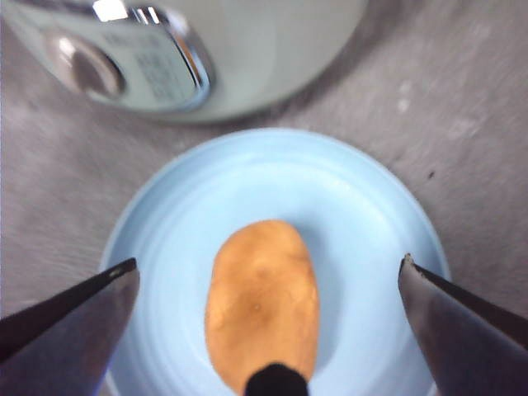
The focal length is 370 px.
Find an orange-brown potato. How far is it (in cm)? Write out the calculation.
Pixel: (262, 303)
Edges: (207, 307), (318, 307)
Apparent size = 318 - 207 = 111 px
Physical size ≈ 5.5 cm
Distance = focal length * physical size / apparent size = 370 * 5.5 / 111 = 18.3 cm
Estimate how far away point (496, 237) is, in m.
0.237
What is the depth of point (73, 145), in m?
0.281
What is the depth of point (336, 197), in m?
0.246
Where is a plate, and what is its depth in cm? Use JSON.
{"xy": [358, 220], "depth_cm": 24.0}
